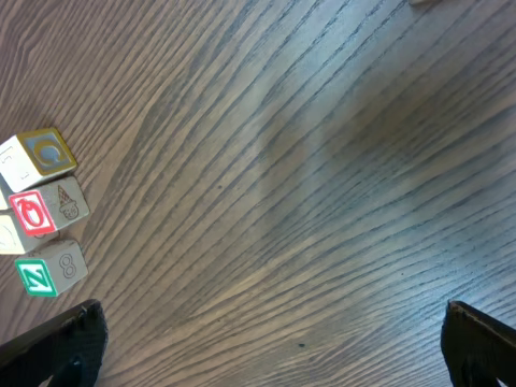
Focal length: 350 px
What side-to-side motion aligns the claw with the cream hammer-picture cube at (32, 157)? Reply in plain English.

14.8 centimetres left to line up with the cream hammer-picture cube at (32, 157).

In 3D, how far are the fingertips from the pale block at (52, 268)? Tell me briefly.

22.2 centimetres in a straight line.

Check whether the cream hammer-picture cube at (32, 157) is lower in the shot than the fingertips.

No.

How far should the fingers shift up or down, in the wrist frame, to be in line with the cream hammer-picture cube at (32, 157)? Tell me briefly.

Roughly 0.2 centimetres up.

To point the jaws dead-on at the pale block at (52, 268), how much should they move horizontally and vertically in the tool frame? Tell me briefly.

Go 15.9 centimetres left and 8.2 centimetres down.

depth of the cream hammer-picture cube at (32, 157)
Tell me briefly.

The cream hammer-picture cube at (32, 157) sits about 21.3 centimetres away.

